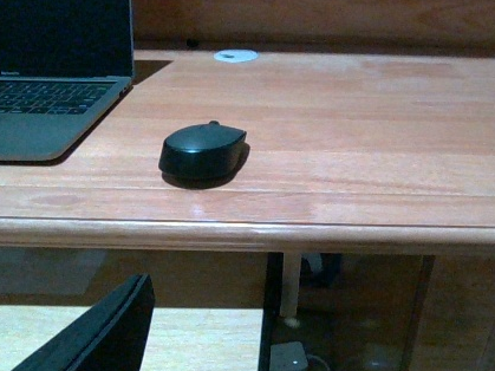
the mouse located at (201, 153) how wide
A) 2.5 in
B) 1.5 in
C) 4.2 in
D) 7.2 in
A
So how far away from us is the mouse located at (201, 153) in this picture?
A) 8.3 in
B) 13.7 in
B
